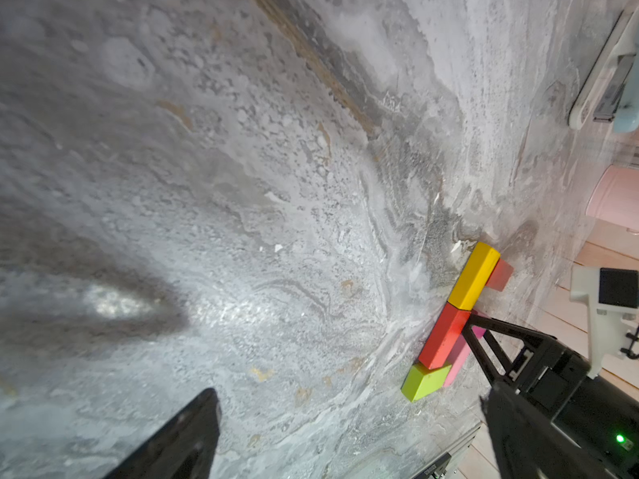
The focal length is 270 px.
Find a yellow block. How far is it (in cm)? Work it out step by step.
Position in the image: (483, 259)
Edges: (457, 308), (490, 246)
Apparent size = sqrt((490 - 457)^2 + (308 - 246)^2) = 70 px
True size: about 5.9 cm
Distance = focal length * true size / apparent size = 270 * 5.9 / 70 = 22.8 cm
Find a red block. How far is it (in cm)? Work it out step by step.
Position in the image: (454, 318)
Edges: (427, 368), (458, 309)
Apparent size = sqrt((458 - 427)^2 + (368 - 309)^2) = 67 px
True size: about 6.0 cm
Distance = focal length * true size / apparent size = 270 * 6.0 / 67 = 24.2 cm
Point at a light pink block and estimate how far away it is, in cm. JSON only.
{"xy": [456, 358], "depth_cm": 29.4}
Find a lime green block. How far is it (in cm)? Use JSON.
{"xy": [424, 380], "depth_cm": 25.5}
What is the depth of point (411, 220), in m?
0.170
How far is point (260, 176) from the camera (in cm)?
10.0
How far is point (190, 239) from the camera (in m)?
0.094
